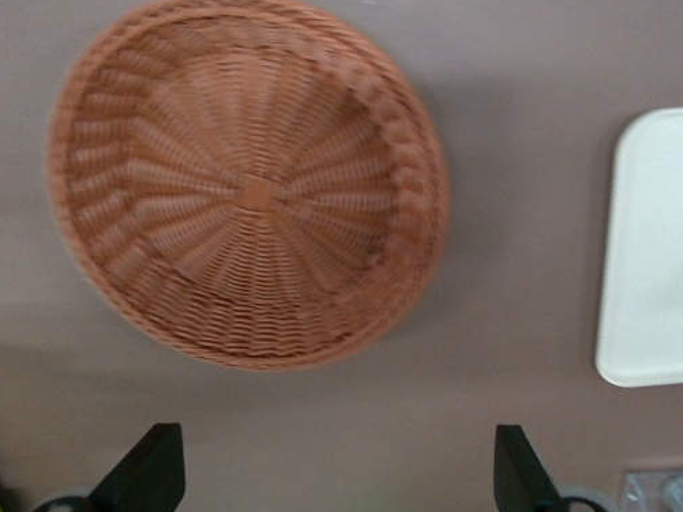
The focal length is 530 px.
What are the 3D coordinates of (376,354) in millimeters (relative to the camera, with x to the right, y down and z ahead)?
(35, 96, 512)

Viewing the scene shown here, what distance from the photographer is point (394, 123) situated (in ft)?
1.263

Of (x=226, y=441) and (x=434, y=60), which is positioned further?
(x=226, y=441)

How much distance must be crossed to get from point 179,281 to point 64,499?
373mm

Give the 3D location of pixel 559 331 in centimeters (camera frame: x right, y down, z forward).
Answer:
(20.8, 7.2, 48.7)

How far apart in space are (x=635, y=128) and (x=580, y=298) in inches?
6.19

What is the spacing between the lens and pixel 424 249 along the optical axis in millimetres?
406

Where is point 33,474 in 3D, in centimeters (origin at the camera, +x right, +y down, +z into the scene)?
(-34.1, 24.4, 61.0)

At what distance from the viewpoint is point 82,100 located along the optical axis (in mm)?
380

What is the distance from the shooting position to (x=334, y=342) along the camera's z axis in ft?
1.479

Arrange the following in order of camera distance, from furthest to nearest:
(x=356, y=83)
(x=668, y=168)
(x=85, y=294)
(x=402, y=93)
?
(x=85, y=294) → (x=668, y=168) → (x=356, y=83) → (x=402, y=93)

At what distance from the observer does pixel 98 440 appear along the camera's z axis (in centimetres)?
58.2

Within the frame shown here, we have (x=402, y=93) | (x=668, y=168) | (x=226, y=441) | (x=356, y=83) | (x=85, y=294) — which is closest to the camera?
(x=402, y=93)

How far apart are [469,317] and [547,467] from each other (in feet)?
0.708

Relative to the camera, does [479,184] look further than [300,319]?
No

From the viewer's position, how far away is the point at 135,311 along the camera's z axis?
1.467 ft

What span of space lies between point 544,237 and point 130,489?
1.327 ft

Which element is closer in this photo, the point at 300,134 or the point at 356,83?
the point at 356,83

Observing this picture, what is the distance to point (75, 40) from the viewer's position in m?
0.414

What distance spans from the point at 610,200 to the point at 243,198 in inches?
12.13

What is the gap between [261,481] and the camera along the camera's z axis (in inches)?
23.32

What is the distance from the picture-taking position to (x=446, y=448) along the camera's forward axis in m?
0.556

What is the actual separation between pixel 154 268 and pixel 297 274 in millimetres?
122
